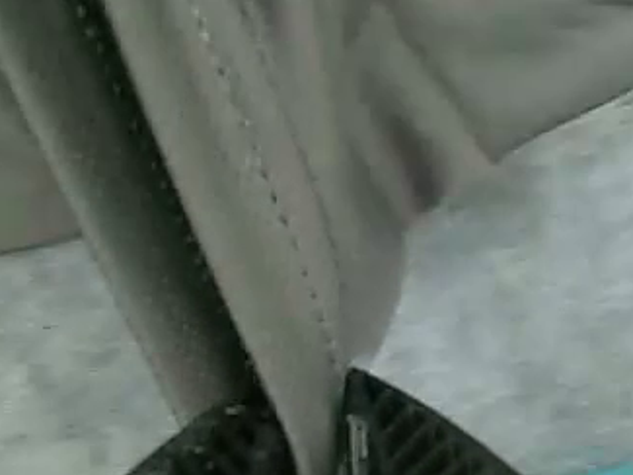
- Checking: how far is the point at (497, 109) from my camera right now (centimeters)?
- 25.4cm, roughly.
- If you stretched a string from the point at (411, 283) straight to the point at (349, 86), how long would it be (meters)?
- Close to 0.070m.
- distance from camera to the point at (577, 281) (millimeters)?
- Looks like 294mm.
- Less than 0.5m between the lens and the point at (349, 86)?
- Yes
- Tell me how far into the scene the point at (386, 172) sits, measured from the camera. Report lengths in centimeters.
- The depth is 25.7cm.
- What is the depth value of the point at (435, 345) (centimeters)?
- Estimated at 29.0cm.
